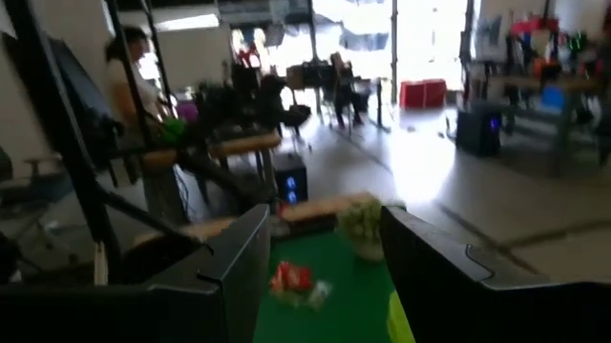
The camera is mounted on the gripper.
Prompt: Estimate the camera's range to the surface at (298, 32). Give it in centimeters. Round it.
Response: 399 cm

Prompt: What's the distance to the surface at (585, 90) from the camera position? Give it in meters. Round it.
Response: 2.63 m

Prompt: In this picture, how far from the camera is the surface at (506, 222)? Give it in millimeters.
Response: 2309 mm

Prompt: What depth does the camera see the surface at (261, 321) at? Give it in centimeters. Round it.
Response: 57 cm

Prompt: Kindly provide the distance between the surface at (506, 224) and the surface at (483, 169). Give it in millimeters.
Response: 1018 mm

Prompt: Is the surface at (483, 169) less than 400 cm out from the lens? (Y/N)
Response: Y

